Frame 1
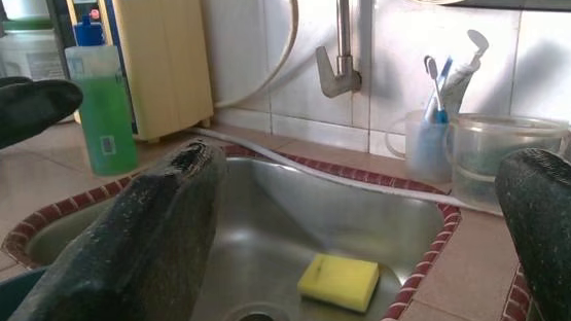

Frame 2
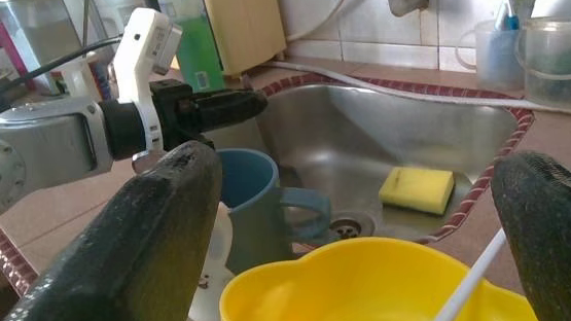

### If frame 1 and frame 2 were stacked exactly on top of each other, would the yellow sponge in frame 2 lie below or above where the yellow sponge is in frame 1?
Above

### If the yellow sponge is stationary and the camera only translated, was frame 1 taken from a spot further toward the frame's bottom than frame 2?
No

